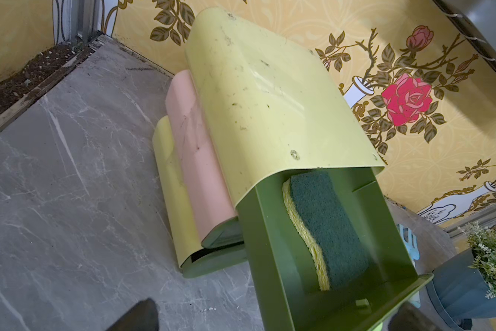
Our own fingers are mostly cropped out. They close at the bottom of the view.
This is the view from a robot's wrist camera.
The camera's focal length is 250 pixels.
how much further forward from the fingertips to the sponge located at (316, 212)
Tell me briefly.
Answer:
0.152 m forward.
Operator check: the sponge left or right of TCP? Tell me briefly.
Answer:
It's right for the sponge.
